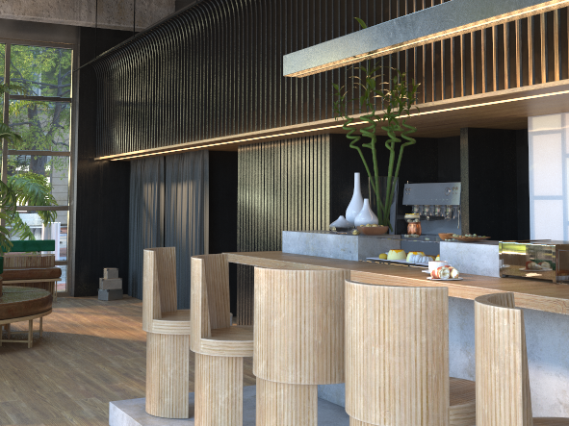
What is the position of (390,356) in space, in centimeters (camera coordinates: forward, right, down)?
(300, 37, 49)

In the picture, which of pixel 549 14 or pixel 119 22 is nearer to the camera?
pixel 549 14

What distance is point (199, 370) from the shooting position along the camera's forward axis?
4513 mm

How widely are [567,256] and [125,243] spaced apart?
1015 centimetres

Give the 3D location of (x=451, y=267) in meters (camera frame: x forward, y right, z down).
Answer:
(3.98, 0.77, 0.25)

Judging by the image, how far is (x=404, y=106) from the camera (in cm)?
530

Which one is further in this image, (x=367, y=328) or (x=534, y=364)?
(x=534, y=364)

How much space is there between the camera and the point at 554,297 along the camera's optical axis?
10.6 feet

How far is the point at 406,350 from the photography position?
2.97 meters

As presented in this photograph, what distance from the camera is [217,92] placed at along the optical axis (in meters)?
8.79

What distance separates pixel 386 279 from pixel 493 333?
1798mm

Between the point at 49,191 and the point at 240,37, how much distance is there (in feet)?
18.7

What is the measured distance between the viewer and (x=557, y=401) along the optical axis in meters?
3.77

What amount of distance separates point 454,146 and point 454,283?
442 cm

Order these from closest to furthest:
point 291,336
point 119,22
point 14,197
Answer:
point 291,336 < point 14,197 < point 119,22

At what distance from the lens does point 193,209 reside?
10.6 m

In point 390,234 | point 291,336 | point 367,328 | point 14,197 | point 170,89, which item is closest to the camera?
point 367,328

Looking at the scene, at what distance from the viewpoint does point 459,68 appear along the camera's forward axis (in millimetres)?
5306

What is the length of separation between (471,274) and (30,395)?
366 cm

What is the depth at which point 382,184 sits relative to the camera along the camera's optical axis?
551 centimetres

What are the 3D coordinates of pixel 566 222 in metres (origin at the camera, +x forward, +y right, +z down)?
(5.86, 1.94, 0.07)

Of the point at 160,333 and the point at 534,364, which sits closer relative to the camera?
the point at 534,364

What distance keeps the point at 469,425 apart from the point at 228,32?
6.19 m
